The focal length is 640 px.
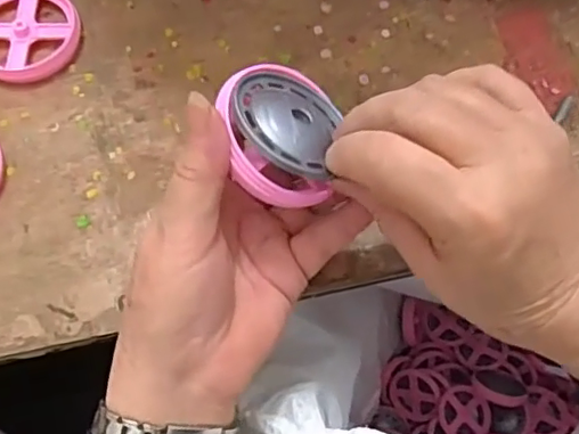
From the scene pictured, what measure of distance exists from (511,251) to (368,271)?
11.7cm

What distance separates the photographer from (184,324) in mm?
252

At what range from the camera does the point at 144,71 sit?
0.380 meters

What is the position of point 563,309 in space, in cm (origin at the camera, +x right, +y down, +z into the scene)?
(10.5, 3.5, 24.4)

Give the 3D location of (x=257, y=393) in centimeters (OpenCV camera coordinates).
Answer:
(-1.8, 9.7, 35.1)

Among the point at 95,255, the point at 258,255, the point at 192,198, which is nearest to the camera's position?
the point at 192,198

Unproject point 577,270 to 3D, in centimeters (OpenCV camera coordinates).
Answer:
(11.0, 2.1, 24.5)

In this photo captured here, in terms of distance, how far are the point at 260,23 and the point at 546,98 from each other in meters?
0.175

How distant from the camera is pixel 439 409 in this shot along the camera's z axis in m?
0.735

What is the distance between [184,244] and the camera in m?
0.252

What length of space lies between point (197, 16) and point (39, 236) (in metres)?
0.162

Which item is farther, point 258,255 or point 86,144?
point 86,144

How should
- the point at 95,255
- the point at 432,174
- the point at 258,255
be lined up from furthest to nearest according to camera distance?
the point at 95,255, the point at 258,255, the point at 432,174

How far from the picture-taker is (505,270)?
22.8cm

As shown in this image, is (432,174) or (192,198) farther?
(192,198)

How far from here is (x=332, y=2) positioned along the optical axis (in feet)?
1.308

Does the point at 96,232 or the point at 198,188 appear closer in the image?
the point at 198,188

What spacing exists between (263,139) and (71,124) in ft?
0.521

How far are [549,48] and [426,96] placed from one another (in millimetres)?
190

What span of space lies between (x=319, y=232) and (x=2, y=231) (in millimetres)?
171

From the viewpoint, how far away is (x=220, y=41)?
0.388 m

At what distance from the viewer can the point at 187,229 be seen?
252mm

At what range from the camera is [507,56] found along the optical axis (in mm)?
386
